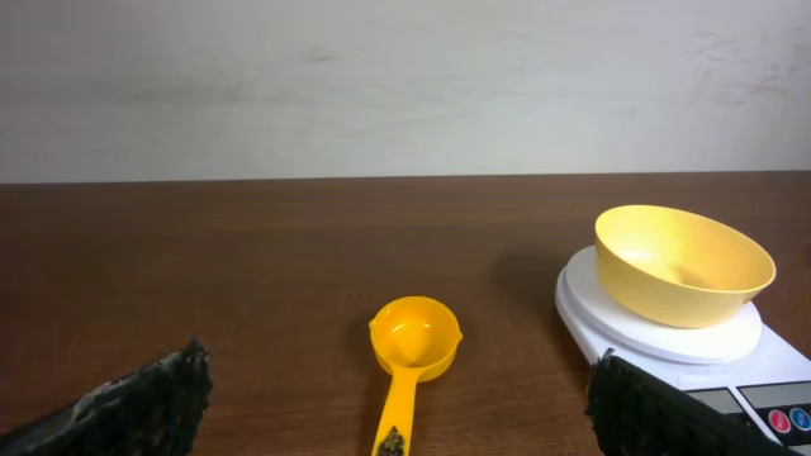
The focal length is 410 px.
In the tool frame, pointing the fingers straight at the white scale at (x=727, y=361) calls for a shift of 8.9 in to the right and 5.4 in down.
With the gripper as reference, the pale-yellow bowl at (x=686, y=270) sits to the right.
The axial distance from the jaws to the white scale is 5.7 in.
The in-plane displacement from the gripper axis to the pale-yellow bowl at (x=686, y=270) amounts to 9.5 in to the right and 4.5 in down.
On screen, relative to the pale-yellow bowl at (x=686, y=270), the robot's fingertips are lower.
